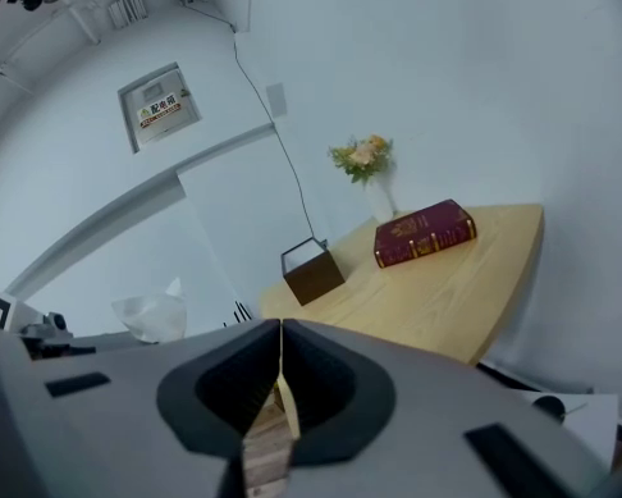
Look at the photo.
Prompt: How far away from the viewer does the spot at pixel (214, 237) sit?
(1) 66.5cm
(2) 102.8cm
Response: 2

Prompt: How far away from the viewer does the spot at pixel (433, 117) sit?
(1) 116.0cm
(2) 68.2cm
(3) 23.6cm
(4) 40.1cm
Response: 4

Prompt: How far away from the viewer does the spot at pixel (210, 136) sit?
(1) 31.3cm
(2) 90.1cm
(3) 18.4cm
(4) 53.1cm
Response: 2

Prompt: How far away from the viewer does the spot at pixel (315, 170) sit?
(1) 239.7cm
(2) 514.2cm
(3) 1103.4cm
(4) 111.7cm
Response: 4

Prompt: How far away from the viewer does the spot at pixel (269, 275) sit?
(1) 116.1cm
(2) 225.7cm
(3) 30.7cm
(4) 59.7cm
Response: 1

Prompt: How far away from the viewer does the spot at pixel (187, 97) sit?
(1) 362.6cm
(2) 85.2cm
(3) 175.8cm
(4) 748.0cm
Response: 2

